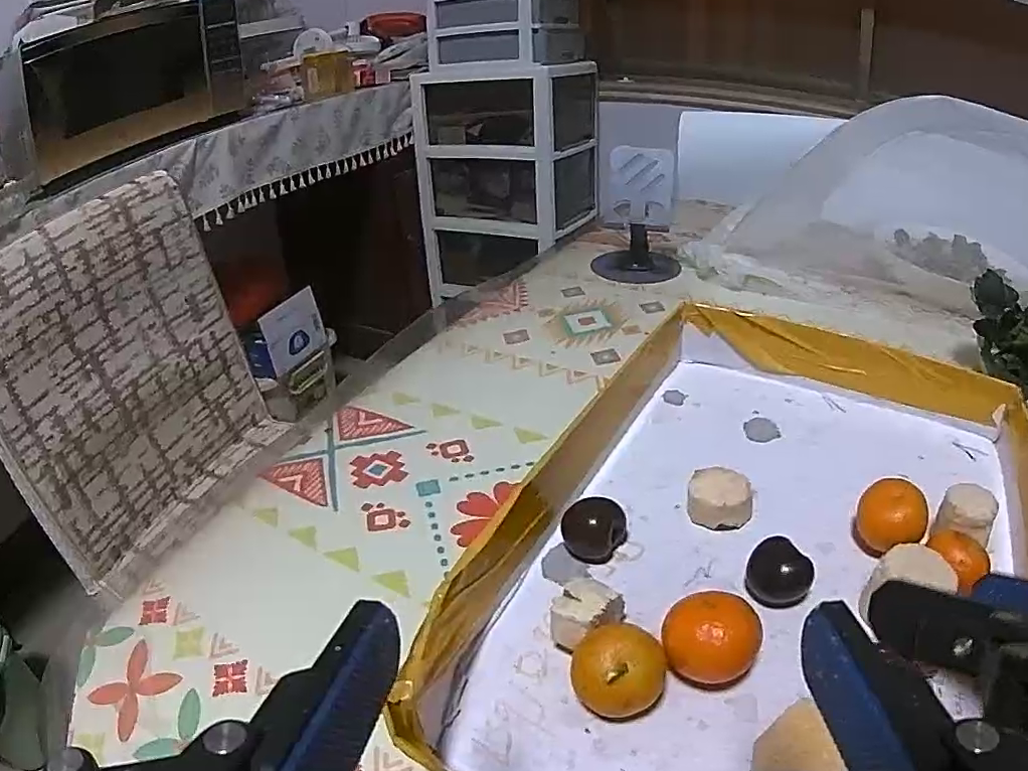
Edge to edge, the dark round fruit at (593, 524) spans 3 cm.
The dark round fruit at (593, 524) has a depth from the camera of 27 cm.
